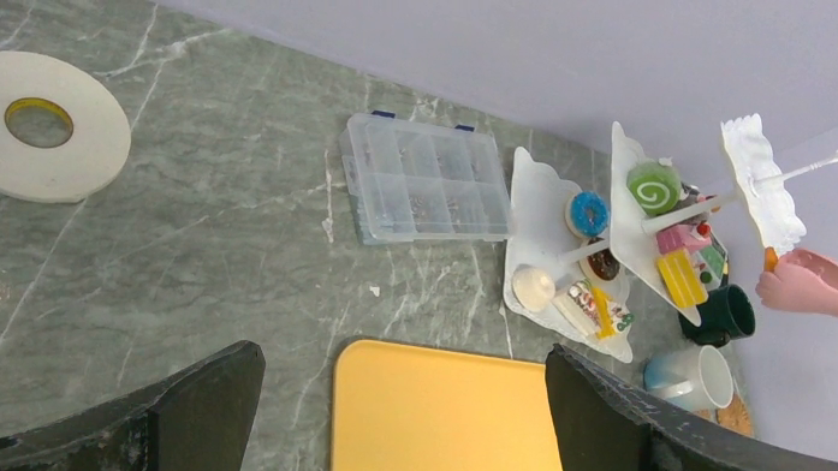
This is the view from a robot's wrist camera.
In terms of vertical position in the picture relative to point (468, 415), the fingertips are further up.
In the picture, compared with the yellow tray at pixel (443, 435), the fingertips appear higher.
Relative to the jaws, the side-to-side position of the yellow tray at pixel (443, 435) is 1 inch to the right.
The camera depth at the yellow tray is 21 inches.
